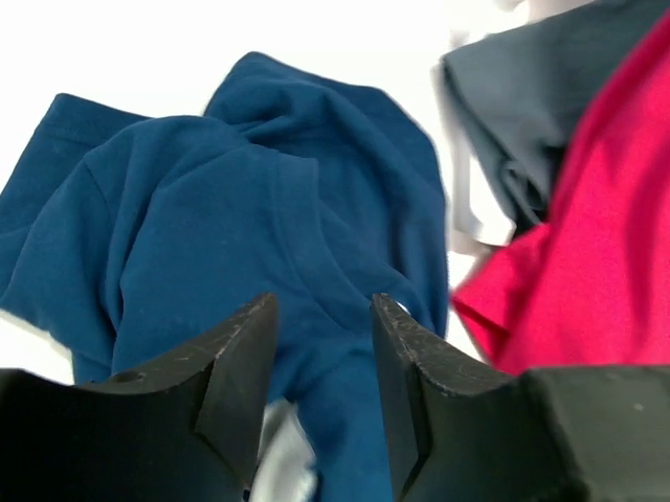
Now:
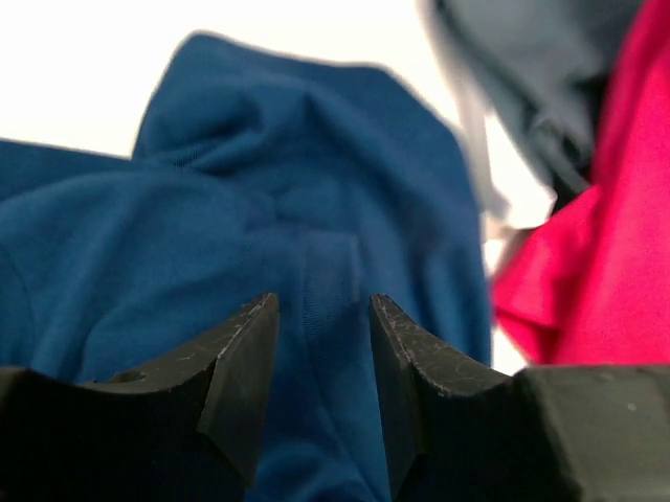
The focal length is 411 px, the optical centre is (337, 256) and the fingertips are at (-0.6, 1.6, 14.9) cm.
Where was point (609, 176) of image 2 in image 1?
[558, 219]
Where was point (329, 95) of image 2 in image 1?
[341, 98]
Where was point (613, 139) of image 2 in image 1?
[565, 193]
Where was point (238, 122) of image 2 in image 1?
[275, 111]
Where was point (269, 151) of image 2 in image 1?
[295, 132]
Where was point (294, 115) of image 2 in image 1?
[315, 108]
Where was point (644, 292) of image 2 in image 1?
[576, 310]
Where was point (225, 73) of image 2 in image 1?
[271, 77]
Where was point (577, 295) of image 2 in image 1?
[524, 306]
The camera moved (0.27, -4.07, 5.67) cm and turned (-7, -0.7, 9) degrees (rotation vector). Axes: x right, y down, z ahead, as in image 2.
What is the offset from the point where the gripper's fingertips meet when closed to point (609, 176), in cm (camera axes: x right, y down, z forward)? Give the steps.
In image 1: (558, 219)
Lens distortion: small
Corrected for the turn = (558, 219) rotated by (7, 0.7, -9) degrees = (557, 131)
Parallax in x = 557 − 609 = -52 px
Pixels from centre = 557 − 337 = 220 px
Depth = (focal length × move right − pixels from centre × move ahead) ÷ parallax = (411 × 0.27 − 220 × 5.67) ÷ (-52) = (110.97 − 1247.4) ÷ (-52) = -1136.43 ÷ (-52) = 21.9 cm
Right of the camera ≈ 14.7 cm
Down from the camera ≈ -4.4 cm
Offset = (right, down, depth) − fingertips = (14.7, -4.4, 21.9) − (-0.6, 1.6, 14.9) = (15.3, -6.0, 7.0) cm
If I closed now, would that point be between the fingertips? no
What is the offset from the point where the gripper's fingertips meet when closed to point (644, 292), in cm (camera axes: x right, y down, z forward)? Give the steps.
In image 1: (576, 310)
Lens distortion: small
Corrected for the turn = (576, 310) rotated by (7, 0.7, -9) degrees = (584, 221)
Parallax in y = 221 − 292 = -71 px
Pixels from centre = 221 − 256 = -35 px
Depth = (focal length × move down − pixels from centre × move ahead) ÷ parallax = (411 × (-4.07) − (-35) × 5.67) ÷ (-71) = (-1672.77 − (-198.45)) ÷ (-71) = -1474.32 ÷ (-71) = 20.8 cm
Right of the camera ≈ 15.8 cm
Down from the camera ≈ 1.8 cm
Offset = (right, down, depth) − fingertips = (15.8, 1.8, 20.8) − (-0.6, 1.6, 14.9) = (16.4, 0.2, 5.9) cm
If I closed now, would that point be between the fingertips? no
